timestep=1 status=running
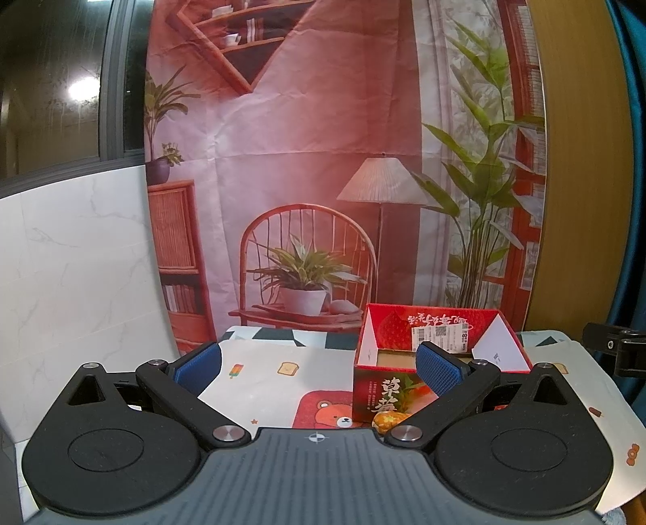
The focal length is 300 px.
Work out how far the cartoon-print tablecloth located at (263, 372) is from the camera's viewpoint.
62.7 cm.

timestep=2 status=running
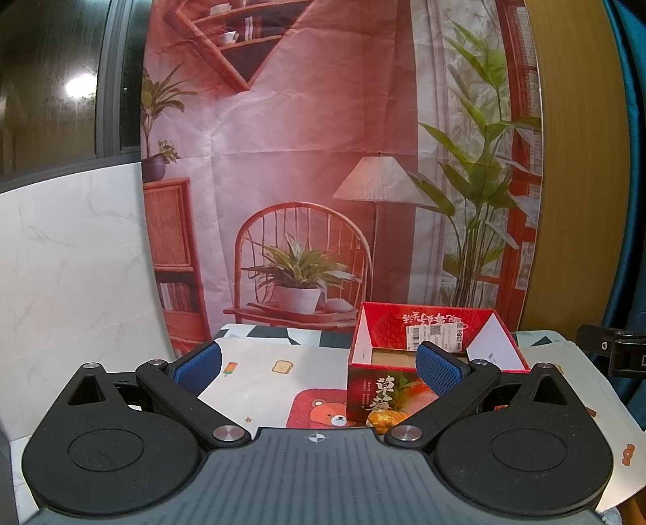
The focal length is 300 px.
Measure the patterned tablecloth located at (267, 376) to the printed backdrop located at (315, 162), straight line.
~54.4 cm

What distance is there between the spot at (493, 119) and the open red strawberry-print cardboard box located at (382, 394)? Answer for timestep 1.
Just about 73.0 cm.

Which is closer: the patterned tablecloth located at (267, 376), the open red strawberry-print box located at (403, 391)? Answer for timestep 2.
The open red strawberry-print box.

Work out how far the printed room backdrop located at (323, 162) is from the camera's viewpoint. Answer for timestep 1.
The camera is 76.1 cm from the printed room backdrop located at (323, 162).

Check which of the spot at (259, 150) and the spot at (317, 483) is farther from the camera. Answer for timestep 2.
My answer is the spot at (259, 150).

